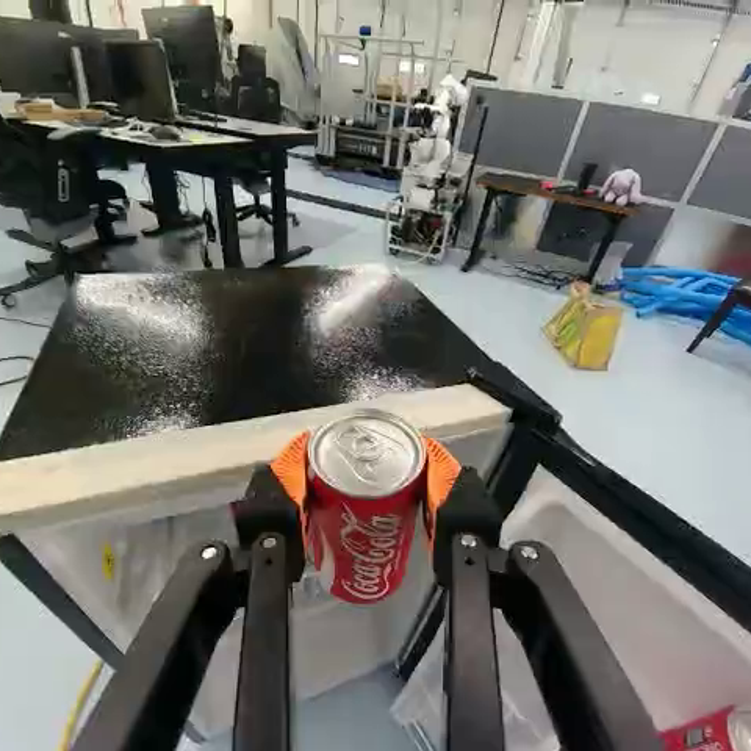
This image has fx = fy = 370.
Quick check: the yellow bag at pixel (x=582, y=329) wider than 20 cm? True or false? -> true
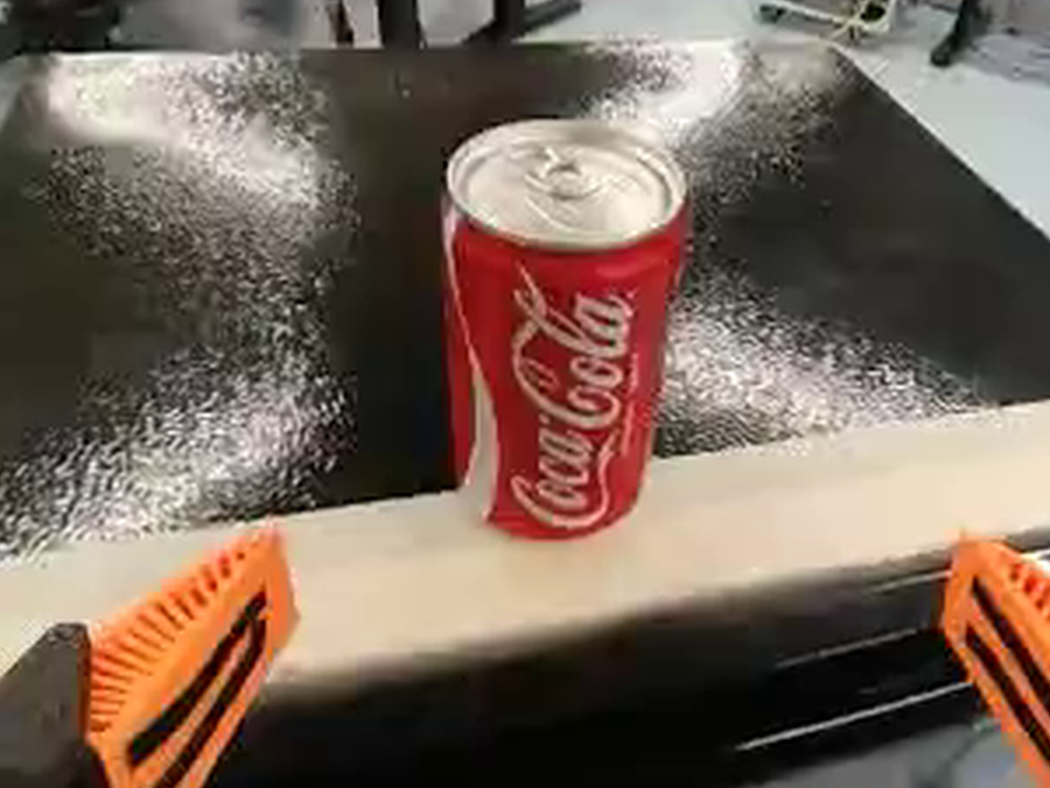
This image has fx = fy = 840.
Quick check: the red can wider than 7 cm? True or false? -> false
